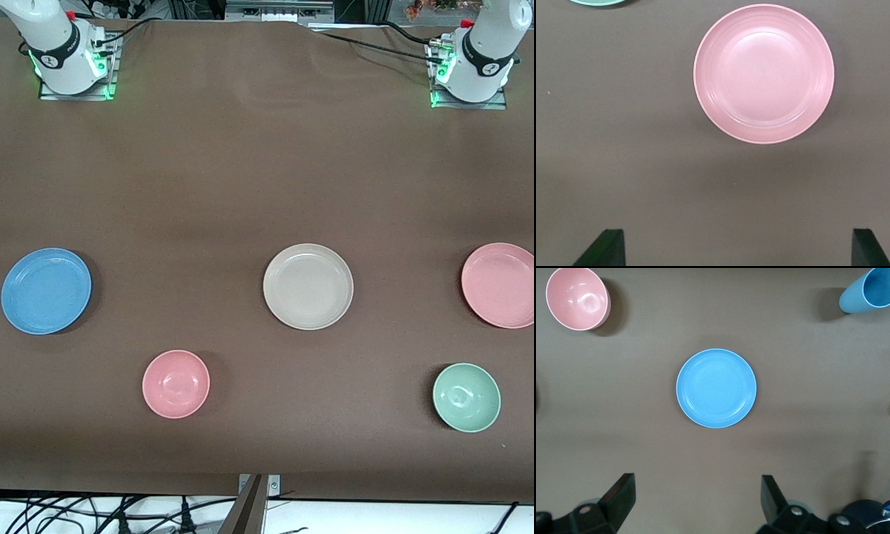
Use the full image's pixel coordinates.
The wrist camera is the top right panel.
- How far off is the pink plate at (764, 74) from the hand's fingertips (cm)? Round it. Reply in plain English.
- Straight-line range from the fingertips to the pink plate at (764, 74): 40 centimetres.
